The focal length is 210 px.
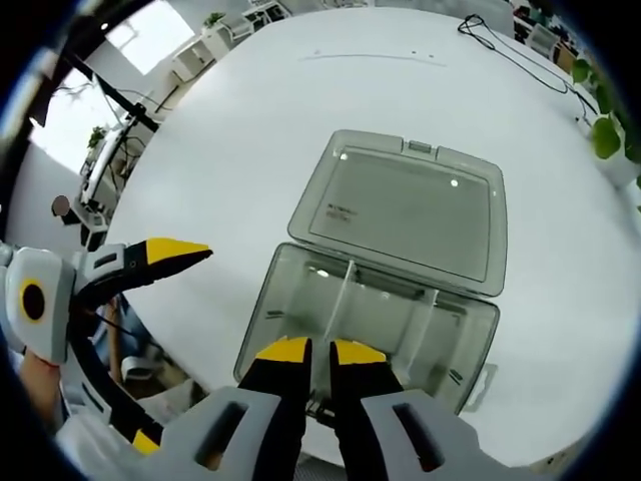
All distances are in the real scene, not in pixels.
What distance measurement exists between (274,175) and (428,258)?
0.178 m

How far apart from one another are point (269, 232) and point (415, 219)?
0.442 ft

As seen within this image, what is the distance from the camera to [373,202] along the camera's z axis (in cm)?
15.8

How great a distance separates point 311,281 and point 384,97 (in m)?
0.243

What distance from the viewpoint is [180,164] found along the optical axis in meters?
0.304

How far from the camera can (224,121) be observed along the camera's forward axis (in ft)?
0.982

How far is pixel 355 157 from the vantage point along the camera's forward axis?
0.571ft

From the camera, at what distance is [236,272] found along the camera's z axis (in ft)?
0.672

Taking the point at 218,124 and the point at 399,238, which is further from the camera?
the point at 218,124

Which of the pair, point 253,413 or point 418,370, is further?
point 418,370

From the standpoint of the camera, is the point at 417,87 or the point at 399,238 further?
the point at 417,87

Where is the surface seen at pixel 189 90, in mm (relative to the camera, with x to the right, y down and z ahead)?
(-439, -516, 462)

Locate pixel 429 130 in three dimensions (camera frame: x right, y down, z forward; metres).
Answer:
(0.120, -0.127, 0.188)

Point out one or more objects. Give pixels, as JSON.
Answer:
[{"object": "clear divider", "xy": [345, 296]}]

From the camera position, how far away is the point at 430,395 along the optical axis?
0.123m

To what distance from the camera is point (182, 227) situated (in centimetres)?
25.1

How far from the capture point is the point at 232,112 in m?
0.301
